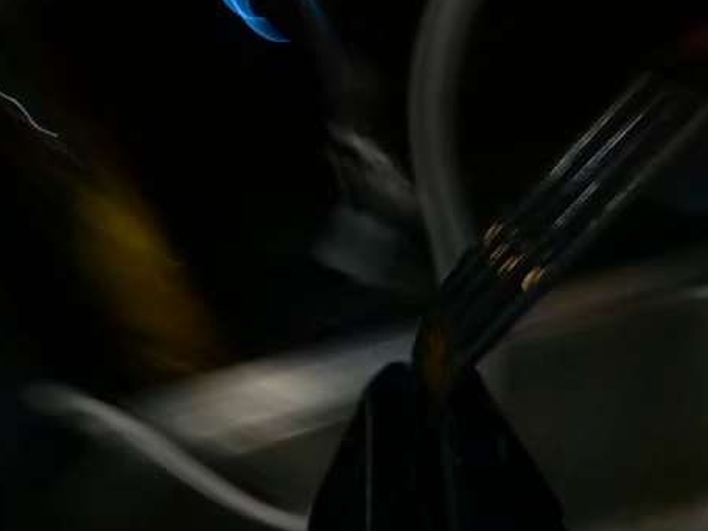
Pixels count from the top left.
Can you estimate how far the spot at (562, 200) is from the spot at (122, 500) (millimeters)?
446
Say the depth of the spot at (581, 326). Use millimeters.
411
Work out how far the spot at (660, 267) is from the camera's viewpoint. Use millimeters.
413
